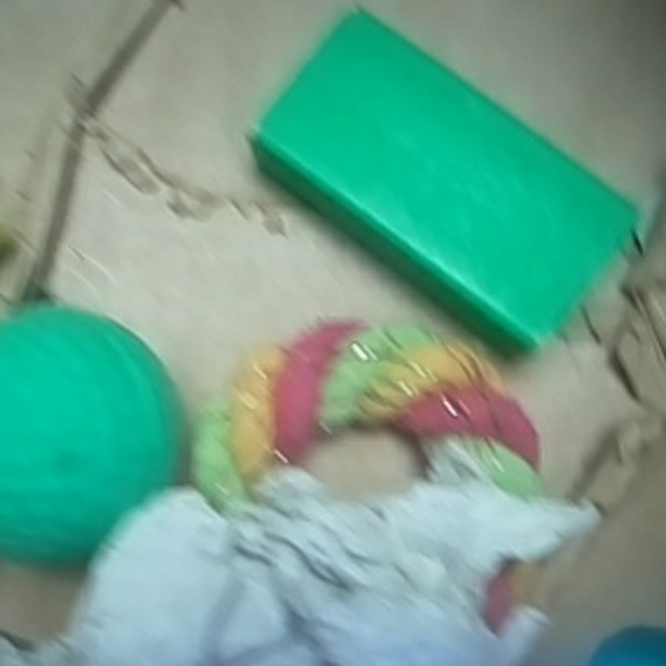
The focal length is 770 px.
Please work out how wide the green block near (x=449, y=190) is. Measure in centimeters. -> around 3.1 centimeters
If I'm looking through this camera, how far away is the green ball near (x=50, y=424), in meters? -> around 0.106 meters
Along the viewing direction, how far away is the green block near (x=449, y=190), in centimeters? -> around 12.4 centimeters
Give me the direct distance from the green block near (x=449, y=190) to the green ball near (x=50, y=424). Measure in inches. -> around 2.9 inches
